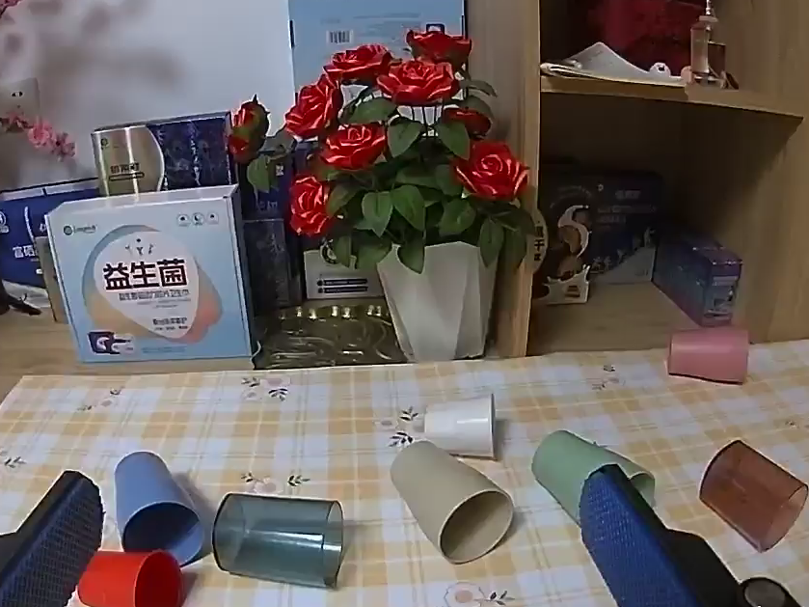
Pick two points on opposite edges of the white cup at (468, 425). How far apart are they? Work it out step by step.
True size ≈ 6.8 cm
Opposite edges: (423, 427), (493, 425)
Size in the image = √((493 - 423)² + (427 - 425)²) = 70 px
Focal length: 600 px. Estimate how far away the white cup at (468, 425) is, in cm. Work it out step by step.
Depth = focal length · true size / size in the image = 600 · 6.8 / 70 = 58.3 cm
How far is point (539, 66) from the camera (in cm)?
58.7
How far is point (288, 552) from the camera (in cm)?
41.5
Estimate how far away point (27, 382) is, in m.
0.74
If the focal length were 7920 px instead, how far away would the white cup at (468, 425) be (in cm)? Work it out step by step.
Depth = focal length · true size / size in the image = 7920 · 6.8 / 70 = 769.4 cm
